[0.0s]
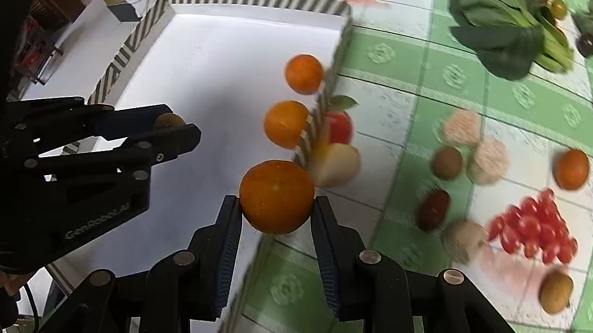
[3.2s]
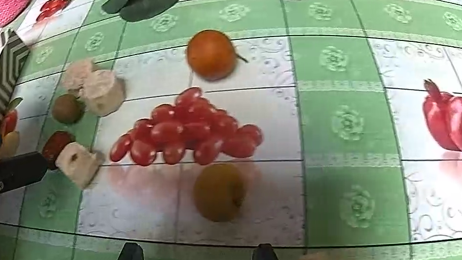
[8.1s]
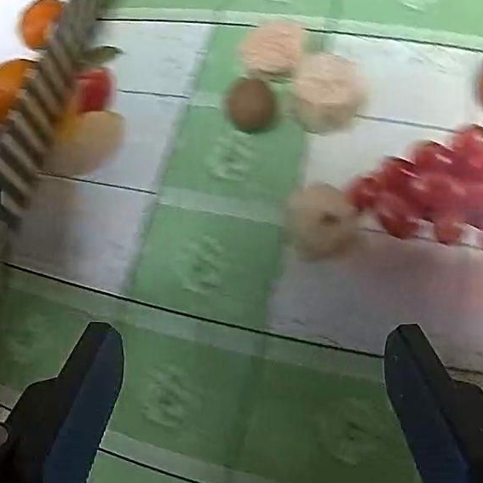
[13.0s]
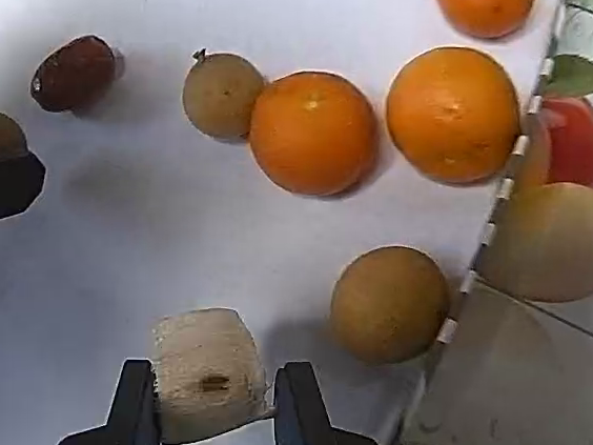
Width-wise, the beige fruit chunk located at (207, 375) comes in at 2 centimeters.
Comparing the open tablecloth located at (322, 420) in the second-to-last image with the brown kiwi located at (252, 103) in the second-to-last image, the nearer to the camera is the open tablecloth.
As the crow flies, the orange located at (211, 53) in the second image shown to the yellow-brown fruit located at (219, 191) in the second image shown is 8 centimeters.
